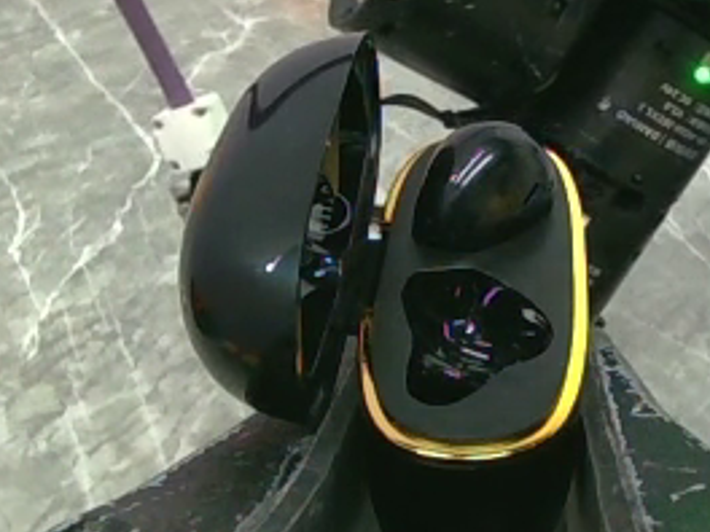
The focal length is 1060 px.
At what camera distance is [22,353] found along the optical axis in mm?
472

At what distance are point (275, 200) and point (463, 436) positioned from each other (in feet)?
0.093

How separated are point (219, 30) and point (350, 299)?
2.136 feet

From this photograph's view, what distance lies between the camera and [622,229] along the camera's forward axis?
0.305 m

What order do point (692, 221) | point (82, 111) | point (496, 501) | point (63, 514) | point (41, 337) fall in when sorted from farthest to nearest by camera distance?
point (82, 111) > point (692, 221) > point (41, 337) > point (63, 514) > point (496, 501)

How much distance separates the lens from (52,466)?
0.424 meters

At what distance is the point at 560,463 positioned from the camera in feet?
0.349

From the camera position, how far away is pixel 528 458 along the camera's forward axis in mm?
101

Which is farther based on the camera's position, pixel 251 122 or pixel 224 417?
pixel 224 417

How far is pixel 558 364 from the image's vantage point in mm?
105

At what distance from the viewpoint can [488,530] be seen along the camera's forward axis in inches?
4.31

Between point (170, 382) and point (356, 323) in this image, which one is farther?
point (170, 382)

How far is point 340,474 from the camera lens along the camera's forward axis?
0.317 feet

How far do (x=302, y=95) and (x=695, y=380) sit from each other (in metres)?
0.415

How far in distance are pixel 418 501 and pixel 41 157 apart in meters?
0.521

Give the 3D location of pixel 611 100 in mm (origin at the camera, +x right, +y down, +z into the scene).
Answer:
(72, -46, 287)

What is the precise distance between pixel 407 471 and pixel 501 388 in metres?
0.012

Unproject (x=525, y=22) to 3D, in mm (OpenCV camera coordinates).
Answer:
(45, -64, 271)

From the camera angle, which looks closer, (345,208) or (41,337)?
(345,208)

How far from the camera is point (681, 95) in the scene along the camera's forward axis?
28.5cm

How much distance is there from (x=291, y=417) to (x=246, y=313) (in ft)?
0.040

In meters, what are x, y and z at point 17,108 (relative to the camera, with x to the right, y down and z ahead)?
(-0.188, -0.090, 0.630)

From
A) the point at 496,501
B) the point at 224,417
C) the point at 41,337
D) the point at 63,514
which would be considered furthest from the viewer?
the point at 41,337
